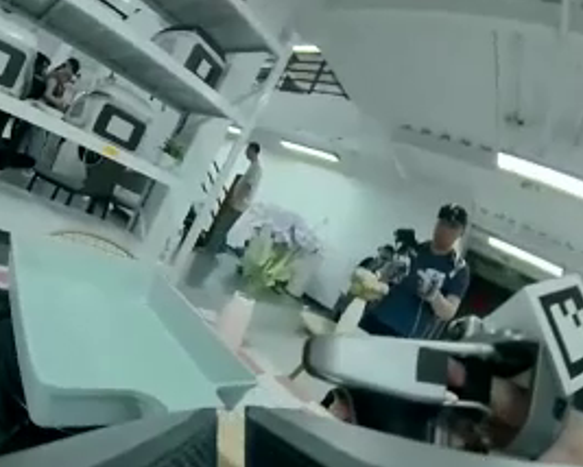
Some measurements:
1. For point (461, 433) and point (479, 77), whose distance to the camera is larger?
point (479, 77)
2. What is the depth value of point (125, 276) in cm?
29
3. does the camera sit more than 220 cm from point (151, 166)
No.
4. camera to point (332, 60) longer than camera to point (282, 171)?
No.
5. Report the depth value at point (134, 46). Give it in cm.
106
